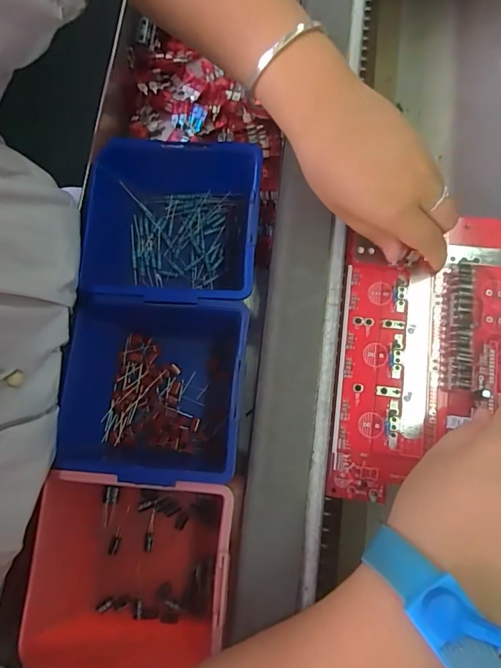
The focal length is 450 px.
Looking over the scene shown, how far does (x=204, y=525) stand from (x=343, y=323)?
0.177 metres

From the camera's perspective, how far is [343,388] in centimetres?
29.7

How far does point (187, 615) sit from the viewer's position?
31.4 centimetres

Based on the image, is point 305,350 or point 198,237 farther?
point 198,237

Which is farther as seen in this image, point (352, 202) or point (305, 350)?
point (305, 350)

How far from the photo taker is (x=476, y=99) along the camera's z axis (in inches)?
18.31

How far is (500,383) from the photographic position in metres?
0.288

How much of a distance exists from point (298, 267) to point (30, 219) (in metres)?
0.170

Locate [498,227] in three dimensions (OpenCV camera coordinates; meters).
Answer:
(0.172, -0.074, 0.312)

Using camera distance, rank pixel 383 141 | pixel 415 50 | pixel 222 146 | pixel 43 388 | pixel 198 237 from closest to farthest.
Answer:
pixel 383 141 → pixel 43 388 → pixel 222 146 → pixel 198 237 → pixel 415 50

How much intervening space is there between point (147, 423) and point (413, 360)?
197 mm

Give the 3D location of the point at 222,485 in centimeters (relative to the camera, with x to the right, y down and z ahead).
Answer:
(-1.7, 9.3, 27.6)

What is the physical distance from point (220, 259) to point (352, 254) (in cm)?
11.1

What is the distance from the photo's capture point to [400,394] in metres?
0.292

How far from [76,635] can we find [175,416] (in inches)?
6.12

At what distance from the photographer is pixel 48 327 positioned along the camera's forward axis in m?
0.275

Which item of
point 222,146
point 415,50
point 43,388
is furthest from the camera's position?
point 415,50

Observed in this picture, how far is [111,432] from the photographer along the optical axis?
342 mm

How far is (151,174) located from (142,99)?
93mm

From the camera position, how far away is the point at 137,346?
353 mm

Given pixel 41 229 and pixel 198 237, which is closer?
pixel 41 229

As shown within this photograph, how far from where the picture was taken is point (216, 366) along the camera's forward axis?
1.150 feet

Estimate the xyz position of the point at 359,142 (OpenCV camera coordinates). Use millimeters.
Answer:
(61, -107, 250)
